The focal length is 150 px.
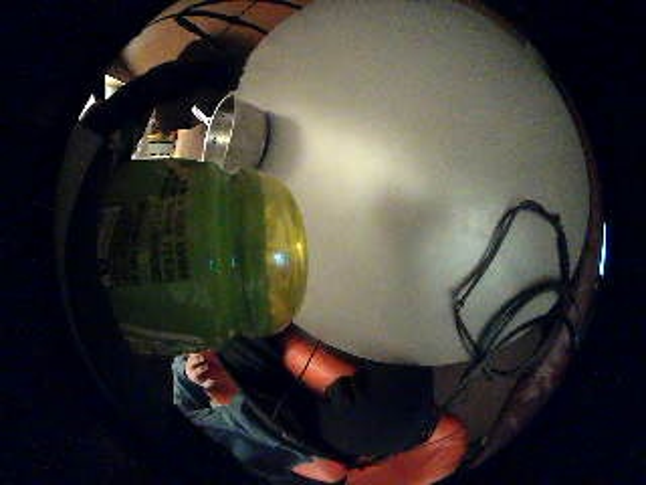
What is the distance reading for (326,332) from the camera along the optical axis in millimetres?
237

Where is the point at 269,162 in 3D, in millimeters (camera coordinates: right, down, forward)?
(-117, -142, 277)

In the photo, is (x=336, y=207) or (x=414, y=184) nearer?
(x=414, y=184)

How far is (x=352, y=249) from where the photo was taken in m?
0.194

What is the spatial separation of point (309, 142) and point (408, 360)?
357mm

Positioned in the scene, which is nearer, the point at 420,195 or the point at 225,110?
the point at 420,195

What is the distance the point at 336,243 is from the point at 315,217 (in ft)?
0.163

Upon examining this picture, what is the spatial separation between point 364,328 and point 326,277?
9.4 centimetres

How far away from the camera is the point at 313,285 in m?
0.240

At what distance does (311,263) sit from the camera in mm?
236

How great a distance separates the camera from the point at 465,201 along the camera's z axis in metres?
0.113

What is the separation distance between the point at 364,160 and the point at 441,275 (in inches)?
6.19

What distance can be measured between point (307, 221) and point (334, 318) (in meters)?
0.159

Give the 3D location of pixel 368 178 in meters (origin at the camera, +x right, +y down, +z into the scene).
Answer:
(0.048, -0.065, 0.171)

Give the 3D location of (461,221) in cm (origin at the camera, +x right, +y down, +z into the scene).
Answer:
(13.0, -1.2, 11.8)

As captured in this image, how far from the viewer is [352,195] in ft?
0.610

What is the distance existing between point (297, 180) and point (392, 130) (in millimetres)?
157

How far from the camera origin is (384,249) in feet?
0.556

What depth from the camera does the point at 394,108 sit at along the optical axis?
0.138 m

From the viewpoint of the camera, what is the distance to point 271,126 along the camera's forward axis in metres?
0.266

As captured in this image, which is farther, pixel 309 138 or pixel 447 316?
pixel 309 138
